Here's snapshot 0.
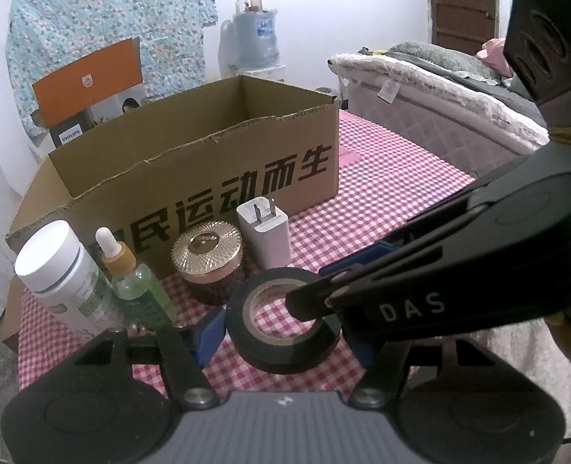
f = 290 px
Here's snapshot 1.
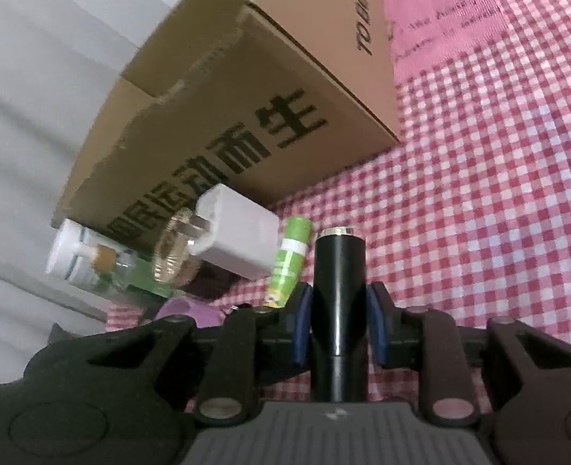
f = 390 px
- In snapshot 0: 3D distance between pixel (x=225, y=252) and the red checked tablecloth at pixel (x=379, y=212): 16cm
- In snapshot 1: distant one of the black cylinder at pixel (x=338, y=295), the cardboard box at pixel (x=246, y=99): The cardboard box
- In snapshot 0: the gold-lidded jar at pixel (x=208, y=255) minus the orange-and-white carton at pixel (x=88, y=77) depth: -59cm
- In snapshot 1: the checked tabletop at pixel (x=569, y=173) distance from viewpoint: 13cm
